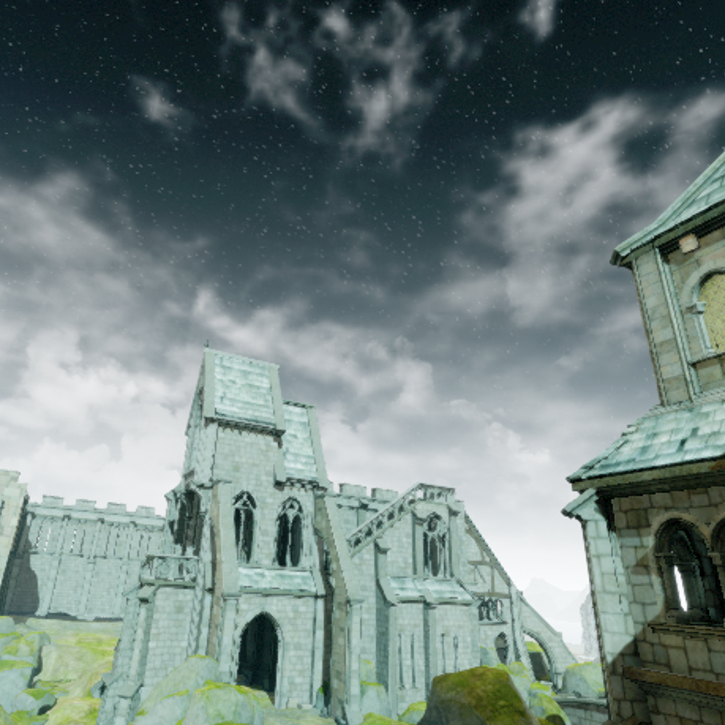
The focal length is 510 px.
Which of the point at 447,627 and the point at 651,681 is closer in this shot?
the point at 651,681

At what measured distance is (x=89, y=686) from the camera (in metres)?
32.0

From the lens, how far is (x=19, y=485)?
4283 centimetres

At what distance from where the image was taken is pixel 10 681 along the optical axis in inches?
1332

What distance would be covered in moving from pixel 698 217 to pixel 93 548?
62746mm

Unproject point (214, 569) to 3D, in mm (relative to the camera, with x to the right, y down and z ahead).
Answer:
(-8562, 11792, 27557)

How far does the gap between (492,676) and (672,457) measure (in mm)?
17159

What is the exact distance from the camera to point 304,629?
29042mm

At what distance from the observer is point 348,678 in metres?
25.4

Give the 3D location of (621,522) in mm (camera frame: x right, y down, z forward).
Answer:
(5153, 3284, 10903)

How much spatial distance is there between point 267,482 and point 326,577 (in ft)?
22.8

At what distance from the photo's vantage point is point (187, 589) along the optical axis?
89.7 ft

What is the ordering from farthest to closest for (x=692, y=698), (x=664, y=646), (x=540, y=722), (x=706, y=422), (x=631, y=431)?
(x=540, y=722) → (x=631, y=431) → (x=706, y=422) → (x=664, y=646) → (x=692, y=698)

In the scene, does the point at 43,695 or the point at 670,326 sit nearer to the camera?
the point at 670,326

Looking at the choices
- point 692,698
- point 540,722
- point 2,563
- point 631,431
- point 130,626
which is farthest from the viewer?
point 2,563

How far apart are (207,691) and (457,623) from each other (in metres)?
21.6

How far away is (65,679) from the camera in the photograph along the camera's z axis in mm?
35403

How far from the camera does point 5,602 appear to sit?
150 feet

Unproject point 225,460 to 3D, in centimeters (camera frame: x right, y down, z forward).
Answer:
(-877, 621, 3062)

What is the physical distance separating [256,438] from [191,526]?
7.11 meters

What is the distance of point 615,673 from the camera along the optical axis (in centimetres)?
997

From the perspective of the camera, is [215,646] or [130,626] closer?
[215,646]

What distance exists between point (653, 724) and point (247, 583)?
2284cm
